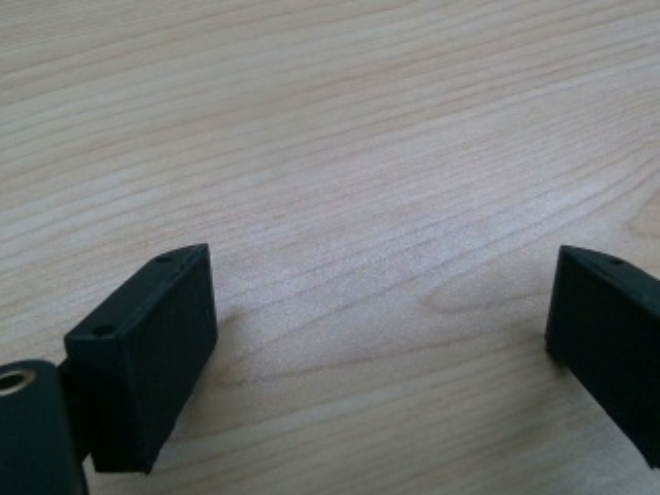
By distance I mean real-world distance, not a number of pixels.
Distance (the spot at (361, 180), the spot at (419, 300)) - 3.8 centimeters
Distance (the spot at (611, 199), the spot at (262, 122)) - 10.2 centimeters
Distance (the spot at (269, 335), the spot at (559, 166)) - 9.5 centimeters
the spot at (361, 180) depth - 12.6 centimeters
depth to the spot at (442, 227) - 11.8 centimeters
